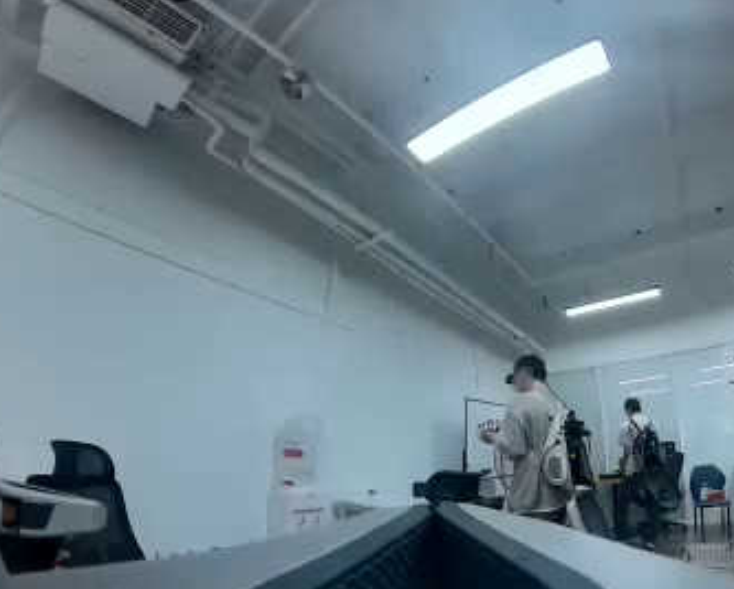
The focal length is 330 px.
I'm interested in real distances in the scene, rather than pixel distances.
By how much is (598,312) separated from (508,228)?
7.293 feet

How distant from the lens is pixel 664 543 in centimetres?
197.2

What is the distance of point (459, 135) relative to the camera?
1830 millimetres

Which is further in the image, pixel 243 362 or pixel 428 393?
pixel 428 393

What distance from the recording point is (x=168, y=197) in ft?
7.275

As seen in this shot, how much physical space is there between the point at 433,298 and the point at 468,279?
52.9 centimetres

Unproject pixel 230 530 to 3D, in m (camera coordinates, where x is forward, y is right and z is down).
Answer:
(1.748, -0.914, 1.407)

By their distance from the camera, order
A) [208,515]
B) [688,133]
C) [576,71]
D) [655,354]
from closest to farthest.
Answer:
[576,71] < [208,515] < [688,133] < [655,354]

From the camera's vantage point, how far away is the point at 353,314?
3056mm

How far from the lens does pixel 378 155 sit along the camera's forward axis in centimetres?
292.6

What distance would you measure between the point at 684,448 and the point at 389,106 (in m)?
5.076

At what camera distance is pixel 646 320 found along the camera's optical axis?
3.760m

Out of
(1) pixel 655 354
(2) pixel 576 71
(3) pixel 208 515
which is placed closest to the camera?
(2) pixel 576 71

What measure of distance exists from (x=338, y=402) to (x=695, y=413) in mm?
4409

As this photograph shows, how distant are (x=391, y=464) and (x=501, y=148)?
3.082 meters

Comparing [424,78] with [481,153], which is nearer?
[424,78]

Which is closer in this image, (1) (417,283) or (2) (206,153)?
(2) (206,153)

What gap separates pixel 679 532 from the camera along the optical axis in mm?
2121

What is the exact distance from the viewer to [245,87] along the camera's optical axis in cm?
211.0

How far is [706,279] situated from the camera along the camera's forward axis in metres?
3.212

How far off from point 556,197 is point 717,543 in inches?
162.49

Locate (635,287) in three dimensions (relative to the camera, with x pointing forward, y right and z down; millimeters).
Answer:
(3871, 3861, -213)

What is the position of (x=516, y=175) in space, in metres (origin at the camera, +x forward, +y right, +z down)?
(3.089, 1.460, -1.247)
